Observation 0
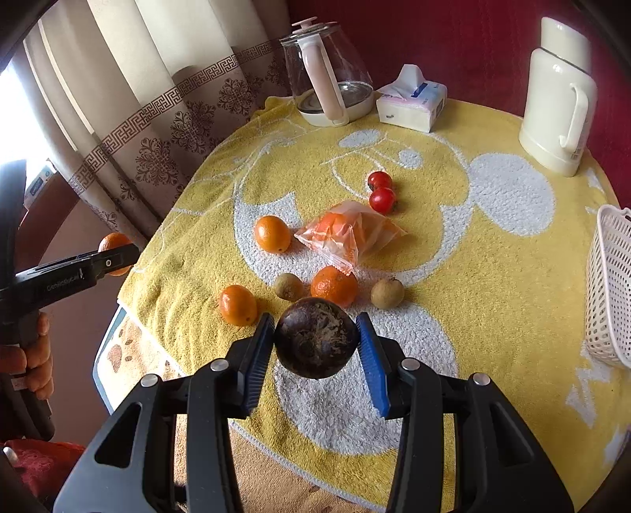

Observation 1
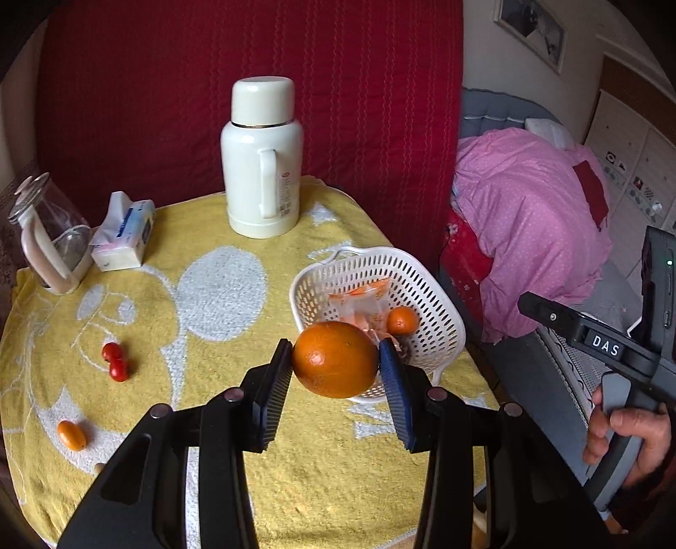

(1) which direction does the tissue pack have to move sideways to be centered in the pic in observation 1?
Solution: right
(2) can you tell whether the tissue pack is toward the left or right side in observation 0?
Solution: right
